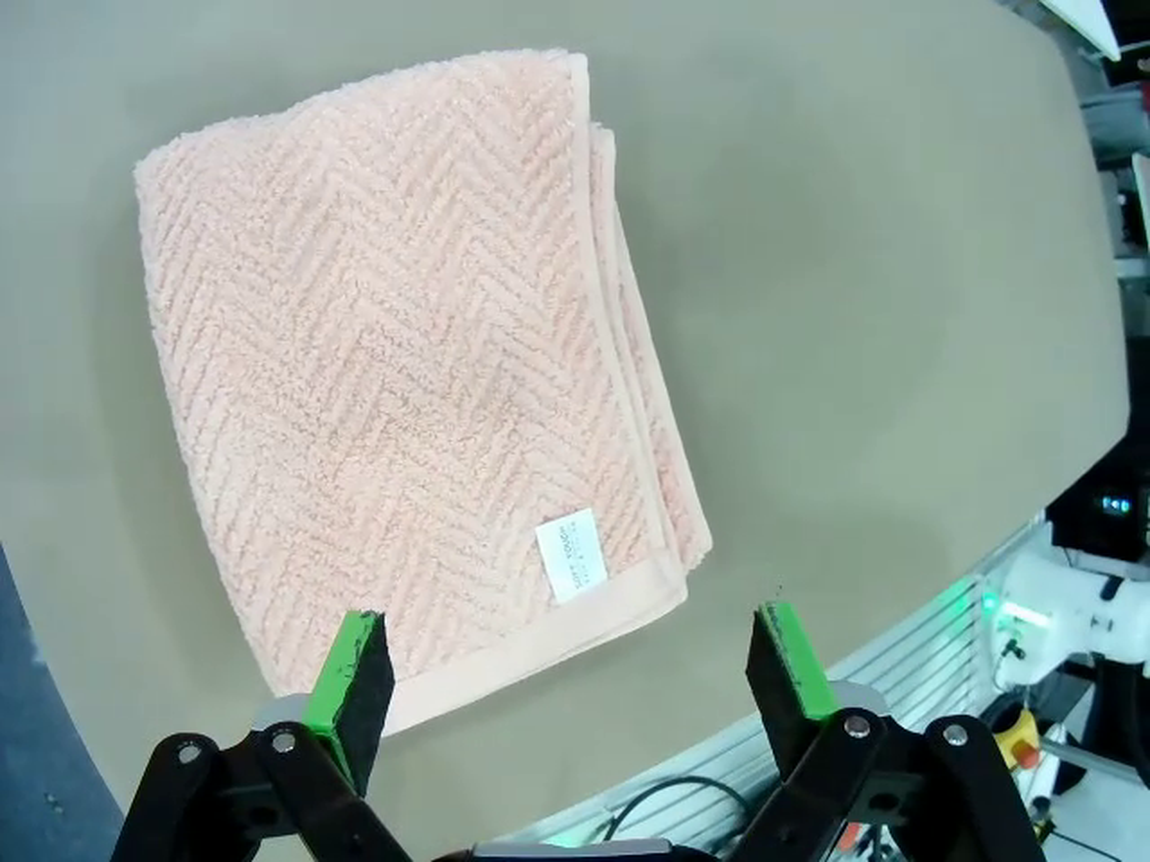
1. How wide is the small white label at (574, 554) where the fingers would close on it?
approximately 2.6 cm
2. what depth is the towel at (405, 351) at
approximately 24.0 cm
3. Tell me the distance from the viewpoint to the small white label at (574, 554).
approximately 27.5 cm
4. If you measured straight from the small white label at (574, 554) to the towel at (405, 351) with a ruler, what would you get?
approximately 11.0 cm
